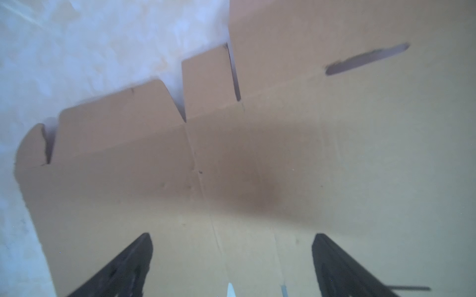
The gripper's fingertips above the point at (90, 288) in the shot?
Yep.

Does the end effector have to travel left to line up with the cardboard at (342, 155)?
Nope.

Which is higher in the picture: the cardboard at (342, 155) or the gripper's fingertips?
The cardboard at (342, 155).

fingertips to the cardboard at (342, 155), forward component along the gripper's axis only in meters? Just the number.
0.062

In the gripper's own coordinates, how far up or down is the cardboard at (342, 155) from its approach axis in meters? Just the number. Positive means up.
0.019

